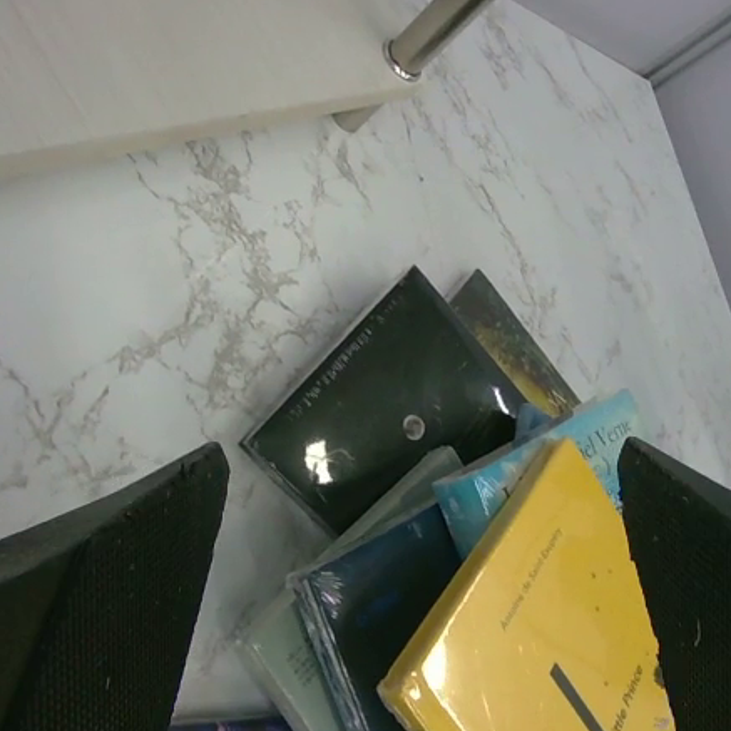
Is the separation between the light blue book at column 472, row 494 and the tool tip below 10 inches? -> yes
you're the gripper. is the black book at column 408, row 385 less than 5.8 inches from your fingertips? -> no
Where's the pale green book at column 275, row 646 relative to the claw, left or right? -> left
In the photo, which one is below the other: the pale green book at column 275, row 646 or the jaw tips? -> the pale green book at column 275, row 646
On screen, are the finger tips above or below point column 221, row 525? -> above
